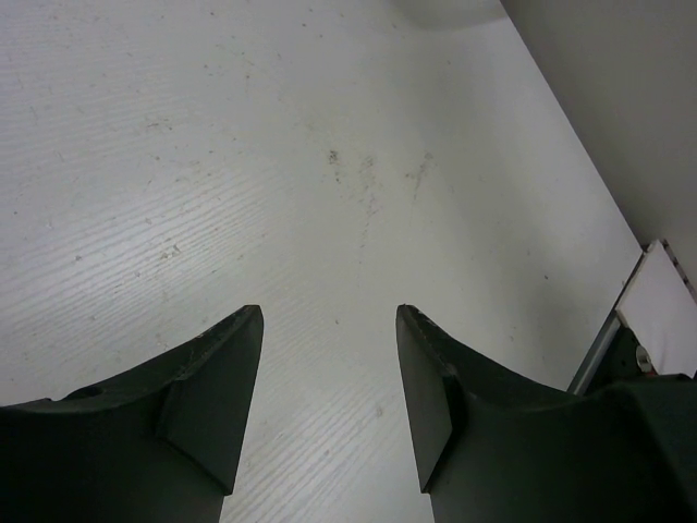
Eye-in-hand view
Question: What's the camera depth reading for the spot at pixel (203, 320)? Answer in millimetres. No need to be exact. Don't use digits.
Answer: Two hundred eighteen millimetres.

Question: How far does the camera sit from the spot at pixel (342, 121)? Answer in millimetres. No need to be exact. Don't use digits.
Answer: Three hundred eleven millimetres.

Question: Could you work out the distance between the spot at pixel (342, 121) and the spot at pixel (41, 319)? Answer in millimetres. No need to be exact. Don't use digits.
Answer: Two hundred twenty-five millimetres.

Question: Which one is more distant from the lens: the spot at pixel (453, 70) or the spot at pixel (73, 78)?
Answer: The spot at pixel (453, 70).

